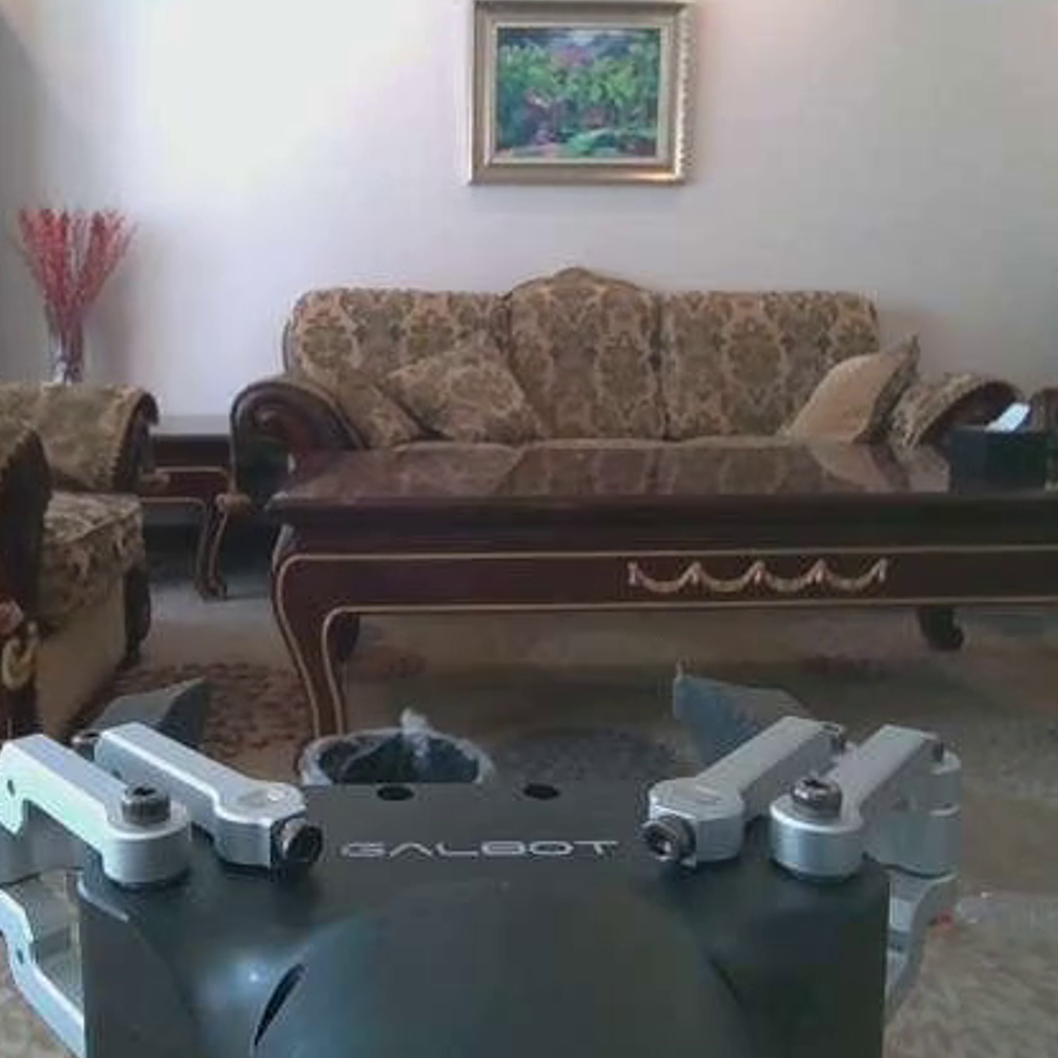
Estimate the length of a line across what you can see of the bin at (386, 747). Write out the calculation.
Real span: about 21.0 cm
Edge pixels: (306, 749), (474, 746)
Apparent span = sqrt((474 - 306)^2 + (749 - 746)^2) = 168 px
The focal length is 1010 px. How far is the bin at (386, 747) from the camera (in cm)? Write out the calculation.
Depth = focal length * real span / apparent span = 1010 * 21.0 / 168 = 126.2 cm
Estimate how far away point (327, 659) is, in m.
1.732
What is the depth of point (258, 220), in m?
3.657
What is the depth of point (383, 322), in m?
3.416
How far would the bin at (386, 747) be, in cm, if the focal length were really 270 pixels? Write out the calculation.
Depth = focal length * real span / apparent span = 270 * 21.0 / 168 = 33.8 cm
